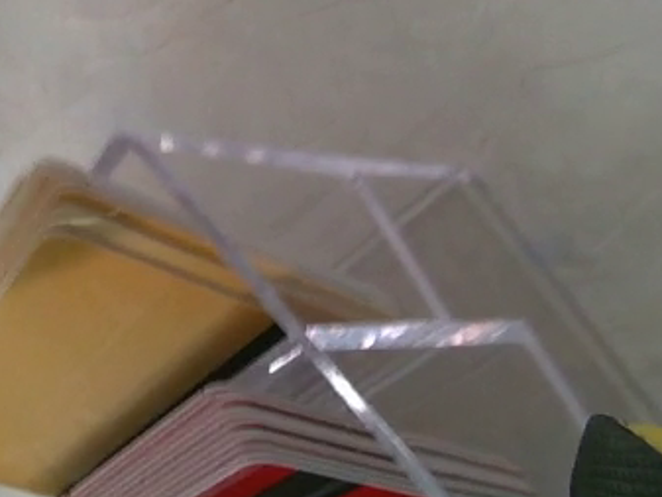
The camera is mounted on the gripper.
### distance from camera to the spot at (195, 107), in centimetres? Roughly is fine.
17 cm

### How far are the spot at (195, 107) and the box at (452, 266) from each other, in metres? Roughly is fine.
0.07 m

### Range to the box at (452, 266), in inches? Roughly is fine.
6 in

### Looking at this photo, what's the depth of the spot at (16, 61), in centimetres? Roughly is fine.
20 cm

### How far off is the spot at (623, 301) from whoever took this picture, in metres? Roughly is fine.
0.13 m

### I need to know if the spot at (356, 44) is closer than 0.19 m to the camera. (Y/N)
Y

